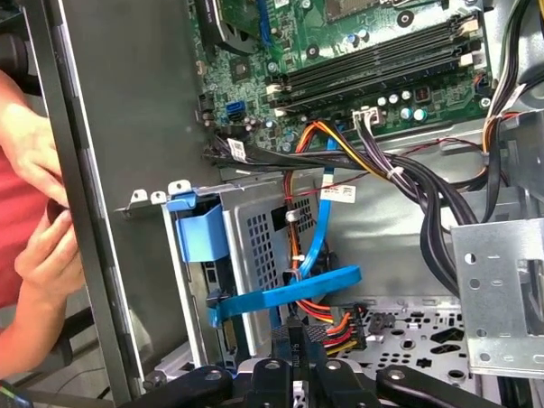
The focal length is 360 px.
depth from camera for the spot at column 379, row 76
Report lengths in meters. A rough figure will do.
0.27 m
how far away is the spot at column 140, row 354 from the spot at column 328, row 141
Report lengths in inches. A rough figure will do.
8 in
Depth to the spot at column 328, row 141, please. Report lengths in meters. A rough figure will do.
0.27 m
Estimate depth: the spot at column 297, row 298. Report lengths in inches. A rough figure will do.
6 in
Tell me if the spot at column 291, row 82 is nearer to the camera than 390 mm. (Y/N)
Y
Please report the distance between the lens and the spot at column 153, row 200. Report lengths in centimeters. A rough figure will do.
22 cm
